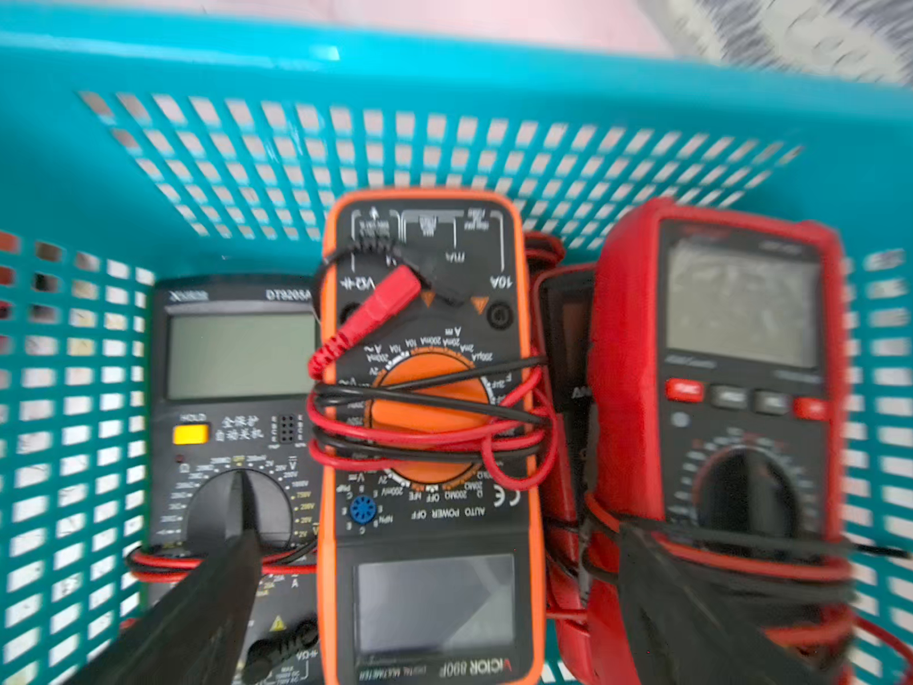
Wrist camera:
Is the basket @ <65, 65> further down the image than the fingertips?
No.

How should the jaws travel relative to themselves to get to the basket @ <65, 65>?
10.5 cm to the left, 10.3 cm up and 6.5 cm forward.

